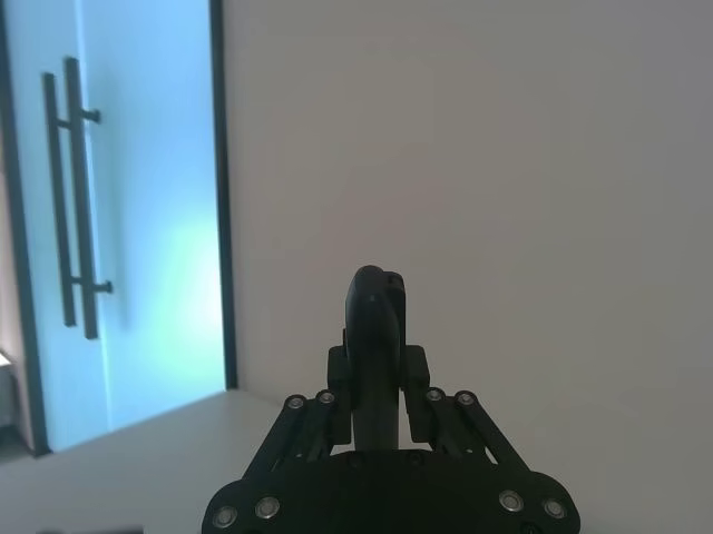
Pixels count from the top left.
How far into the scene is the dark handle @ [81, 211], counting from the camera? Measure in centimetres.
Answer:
I'd say 170.1 cm.
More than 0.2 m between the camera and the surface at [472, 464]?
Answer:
no
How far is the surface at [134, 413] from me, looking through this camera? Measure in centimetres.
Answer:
162.7 cm, roughly.
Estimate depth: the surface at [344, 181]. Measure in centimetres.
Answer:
About 71.4 cm from the camera.
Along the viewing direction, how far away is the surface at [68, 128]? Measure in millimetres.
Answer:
The surface at [68, 128] sits about 1697 mm away.
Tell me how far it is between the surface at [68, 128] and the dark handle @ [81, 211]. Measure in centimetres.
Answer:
Straight line: 33.0 cm.
